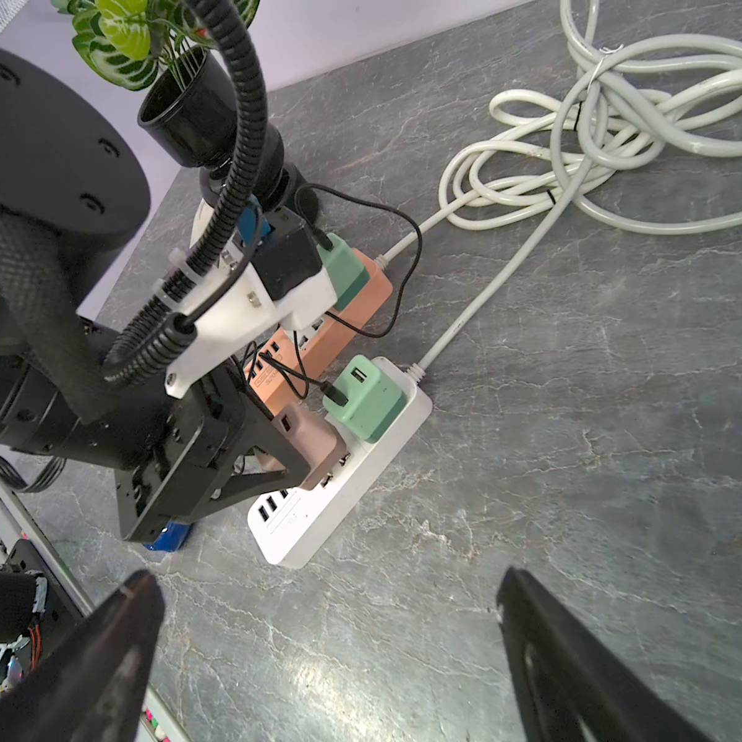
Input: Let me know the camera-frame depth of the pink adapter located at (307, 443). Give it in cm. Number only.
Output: 24.8
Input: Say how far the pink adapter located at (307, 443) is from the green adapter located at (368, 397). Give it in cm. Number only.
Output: 4.5
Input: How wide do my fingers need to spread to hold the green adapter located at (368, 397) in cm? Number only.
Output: 4.8
